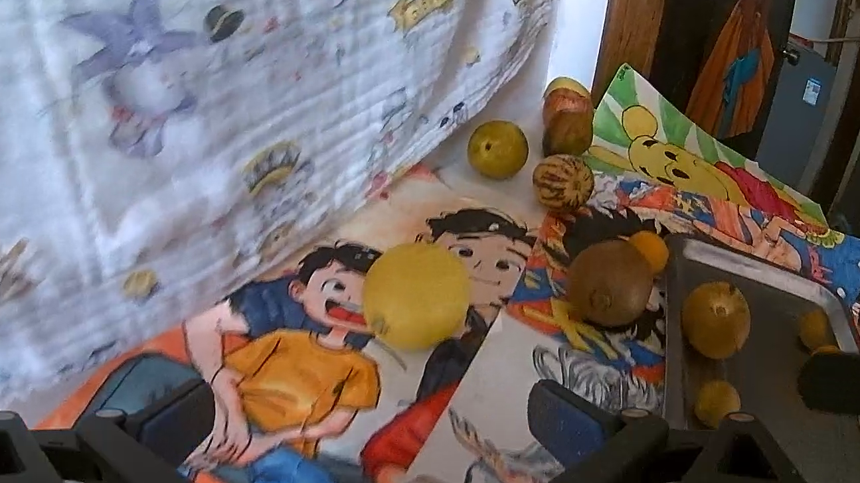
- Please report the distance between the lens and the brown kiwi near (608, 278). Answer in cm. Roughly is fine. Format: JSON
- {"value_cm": 27}
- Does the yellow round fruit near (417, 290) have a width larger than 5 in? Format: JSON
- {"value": false}
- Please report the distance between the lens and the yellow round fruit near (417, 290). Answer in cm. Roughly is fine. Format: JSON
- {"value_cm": 25}
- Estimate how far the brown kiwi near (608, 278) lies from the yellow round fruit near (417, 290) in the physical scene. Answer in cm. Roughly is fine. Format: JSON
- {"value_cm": 12}
